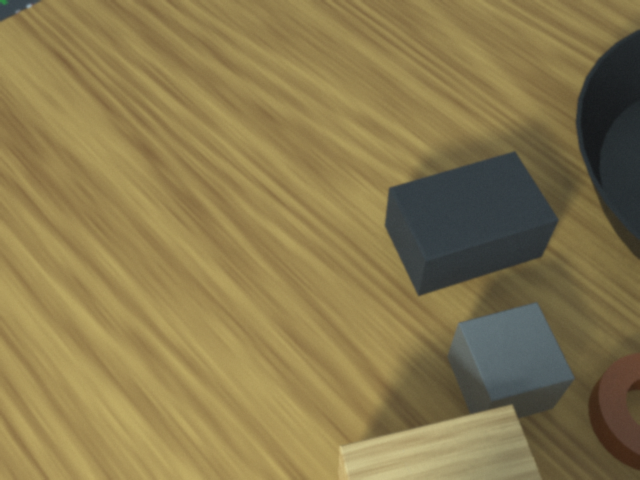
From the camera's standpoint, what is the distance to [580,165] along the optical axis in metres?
0.500

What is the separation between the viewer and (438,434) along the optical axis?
13.24 inches

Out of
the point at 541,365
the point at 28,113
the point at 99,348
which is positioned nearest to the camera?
the point at 541,365

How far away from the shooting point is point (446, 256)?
0.415 m

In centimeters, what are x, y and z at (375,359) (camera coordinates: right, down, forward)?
(3.2, 6.8, 42.5)

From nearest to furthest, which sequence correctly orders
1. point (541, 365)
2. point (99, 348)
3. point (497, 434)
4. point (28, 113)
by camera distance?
point (497, 434), point (541, 365), point (99, 348), point (28, 113)

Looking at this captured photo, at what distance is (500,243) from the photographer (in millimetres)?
424

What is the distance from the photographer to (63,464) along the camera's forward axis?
0.394m

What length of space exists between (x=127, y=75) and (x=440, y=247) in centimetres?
28.0

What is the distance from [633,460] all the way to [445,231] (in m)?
0.154

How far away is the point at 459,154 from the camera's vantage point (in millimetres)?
506

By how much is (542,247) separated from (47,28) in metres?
0.408

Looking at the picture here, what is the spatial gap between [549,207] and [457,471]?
0.173 m

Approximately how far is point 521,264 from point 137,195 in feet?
0.824

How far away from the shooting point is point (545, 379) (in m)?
0.370

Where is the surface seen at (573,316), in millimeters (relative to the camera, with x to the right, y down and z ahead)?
(150, 45, 438)

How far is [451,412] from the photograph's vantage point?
407mm

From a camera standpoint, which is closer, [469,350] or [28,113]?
[469,350]

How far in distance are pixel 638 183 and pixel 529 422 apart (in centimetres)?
18.5

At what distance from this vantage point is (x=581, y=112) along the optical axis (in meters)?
0.466

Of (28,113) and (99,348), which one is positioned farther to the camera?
(28,113)

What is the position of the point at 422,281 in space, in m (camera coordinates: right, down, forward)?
(0.060, 0.024, 0.430)

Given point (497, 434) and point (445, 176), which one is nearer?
point (497, 434)
